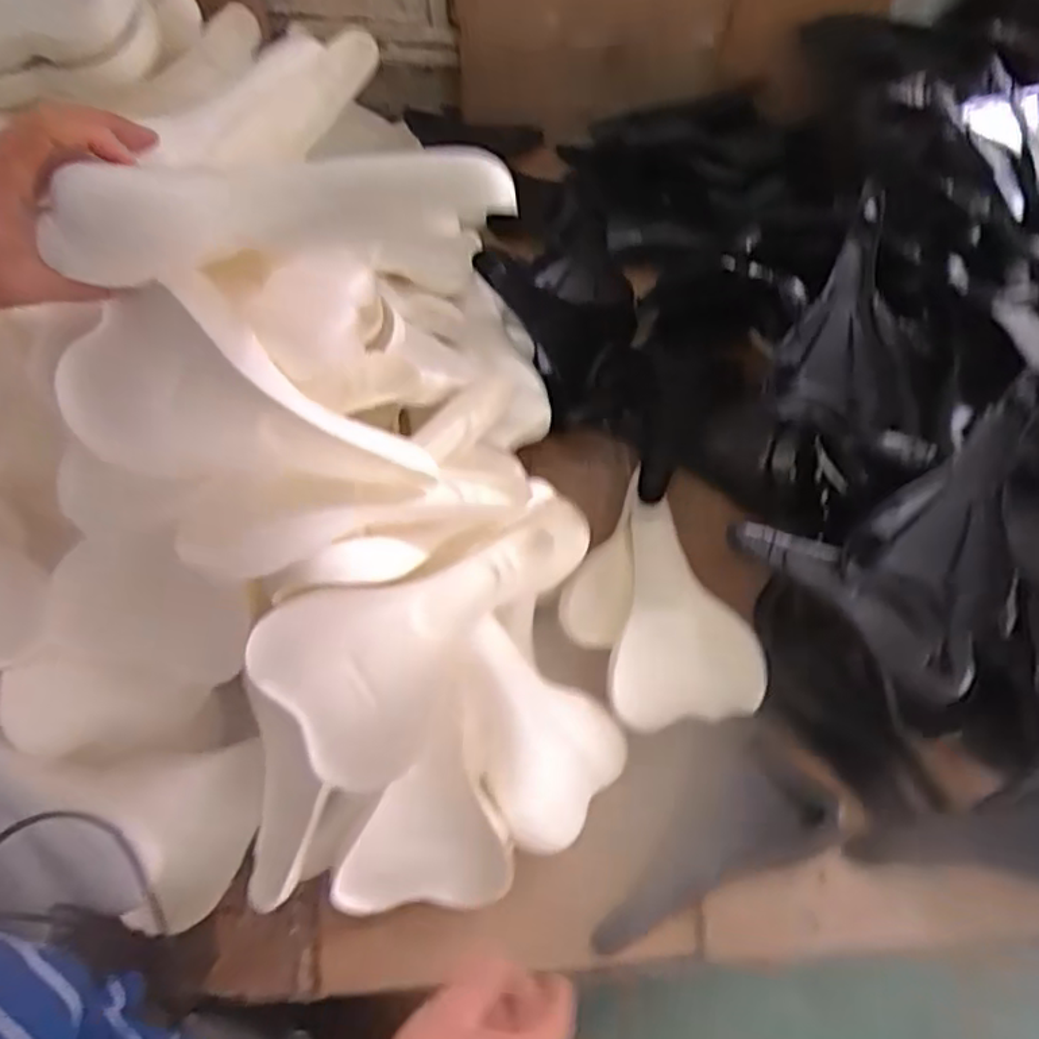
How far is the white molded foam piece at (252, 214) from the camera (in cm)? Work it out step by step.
Opposite edges: (39, 227), (516, 208)
True size ≈ 27.9 cm
Size in the image = √((516 − 39)² + (227 − 208)²) = 477 px
Focal length ≈ 780 px
Distance from the camera = focal length × true size ÷ size in the image = 780 × 27.9 ÷ 477 = 45.6 cm
